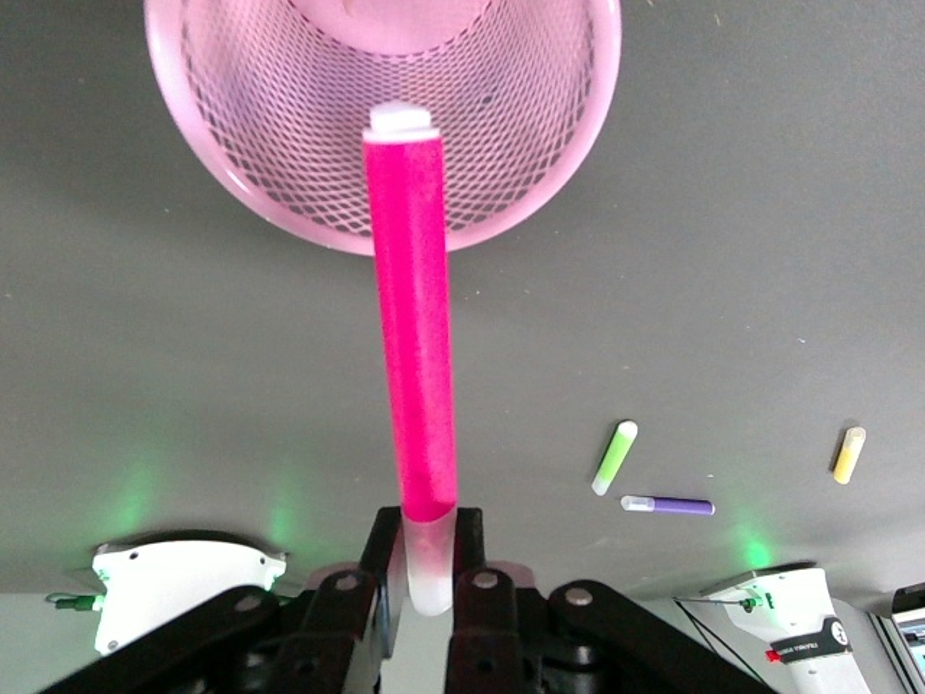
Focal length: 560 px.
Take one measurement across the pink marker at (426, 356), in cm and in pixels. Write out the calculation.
True size ≈ 1.3 cm
Opposite edges: (386, 360), (449, 355)
Size in the image = √((449 - 386)² + (360 - 355)²) = 63 px
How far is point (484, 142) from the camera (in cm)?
16.0
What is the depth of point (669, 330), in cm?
36.0
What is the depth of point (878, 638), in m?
1.38
